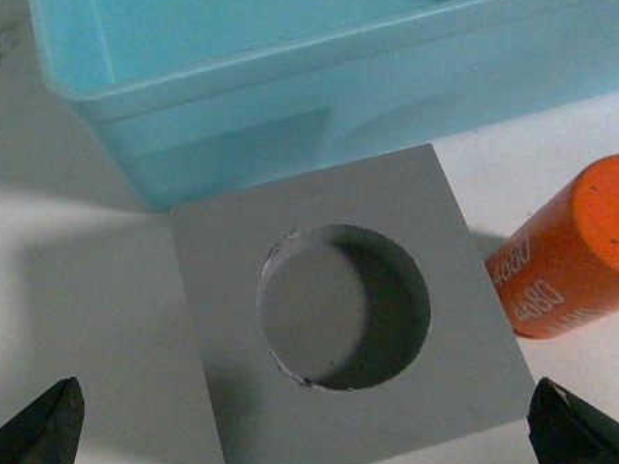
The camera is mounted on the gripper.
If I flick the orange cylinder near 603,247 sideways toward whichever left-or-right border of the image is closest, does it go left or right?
right
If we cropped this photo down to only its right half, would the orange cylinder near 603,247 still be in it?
yes
